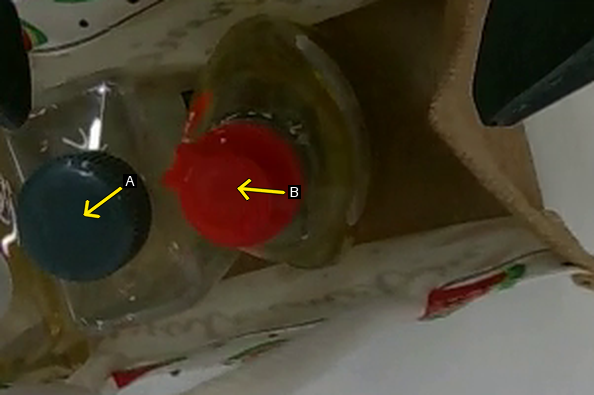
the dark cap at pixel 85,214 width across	4 cm
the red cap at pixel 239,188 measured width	3 cm
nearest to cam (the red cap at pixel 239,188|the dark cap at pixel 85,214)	the red cap
